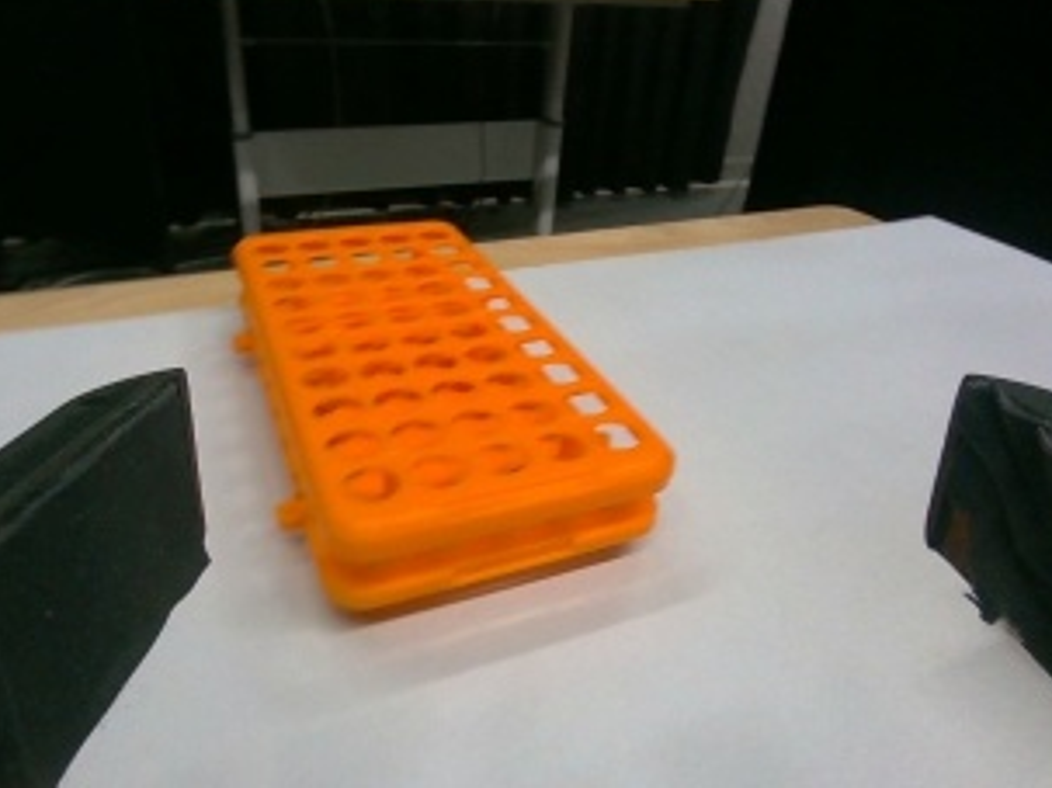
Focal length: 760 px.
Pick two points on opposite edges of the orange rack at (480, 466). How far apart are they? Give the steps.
Actual size ~ 12.8 cm
Opposite edges: (277, 430), (589, 362)
Apparent size = sqrt((589 - 277)**2 + (430 - 362)**2) = 319 px
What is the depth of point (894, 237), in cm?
62.4
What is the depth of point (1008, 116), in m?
1.063
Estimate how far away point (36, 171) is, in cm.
170.3
